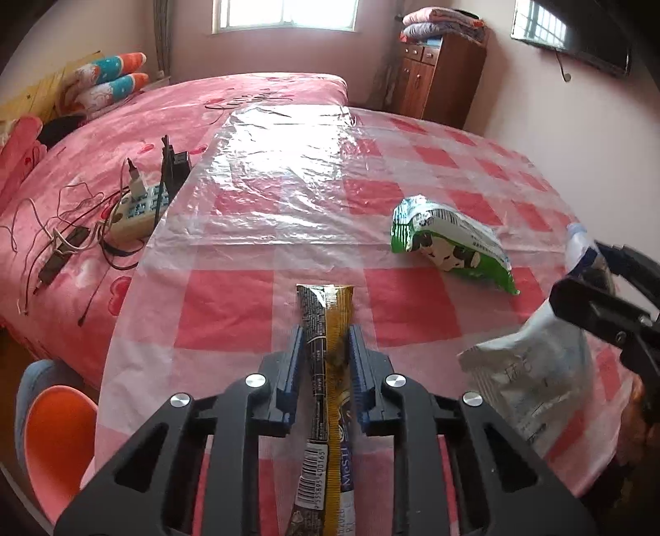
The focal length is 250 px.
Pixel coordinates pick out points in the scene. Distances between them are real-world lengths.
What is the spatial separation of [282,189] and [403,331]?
0.498ft

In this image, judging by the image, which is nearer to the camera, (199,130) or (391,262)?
(391,262)

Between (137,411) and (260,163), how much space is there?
240mm

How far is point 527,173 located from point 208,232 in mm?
522

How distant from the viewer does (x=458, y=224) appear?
0.151 metres

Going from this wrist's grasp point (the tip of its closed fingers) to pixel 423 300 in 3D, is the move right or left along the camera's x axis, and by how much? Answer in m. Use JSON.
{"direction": "right", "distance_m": 0.061}

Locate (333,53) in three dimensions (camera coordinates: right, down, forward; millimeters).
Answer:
(63, -2033, 1739)

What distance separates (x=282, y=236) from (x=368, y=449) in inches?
5.63

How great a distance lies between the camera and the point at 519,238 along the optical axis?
0.208 m

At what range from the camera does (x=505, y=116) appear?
2.865ft

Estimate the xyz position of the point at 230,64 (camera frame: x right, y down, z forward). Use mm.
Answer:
(-946, -2024, 1748)

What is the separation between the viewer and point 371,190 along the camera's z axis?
0.730ft

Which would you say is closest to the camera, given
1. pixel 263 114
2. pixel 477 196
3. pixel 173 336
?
pixel 173 336

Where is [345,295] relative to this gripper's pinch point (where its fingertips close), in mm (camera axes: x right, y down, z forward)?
(10, -22, -3)

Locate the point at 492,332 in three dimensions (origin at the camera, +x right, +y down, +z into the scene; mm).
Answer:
(111, 42, 139)

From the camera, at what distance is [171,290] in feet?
0.453

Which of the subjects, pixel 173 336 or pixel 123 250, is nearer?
pixel 173 336

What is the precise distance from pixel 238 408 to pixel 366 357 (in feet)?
0.168

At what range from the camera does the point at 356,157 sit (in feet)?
0.862

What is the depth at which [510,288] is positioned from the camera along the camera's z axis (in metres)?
0.147

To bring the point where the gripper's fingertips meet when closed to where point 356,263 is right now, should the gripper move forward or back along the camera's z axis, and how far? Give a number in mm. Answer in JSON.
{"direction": "forward", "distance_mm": 35}

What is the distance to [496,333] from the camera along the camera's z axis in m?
0.138

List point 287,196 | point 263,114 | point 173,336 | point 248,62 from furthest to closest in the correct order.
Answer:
1. point 248,62
2. point 263,114
3. point 287,196
4. point 173,336

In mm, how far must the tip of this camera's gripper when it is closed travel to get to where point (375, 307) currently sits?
35

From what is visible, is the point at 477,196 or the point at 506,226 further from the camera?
the point at 477,196

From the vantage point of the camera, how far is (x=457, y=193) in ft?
0.788

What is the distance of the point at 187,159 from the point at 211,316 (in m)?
0.235
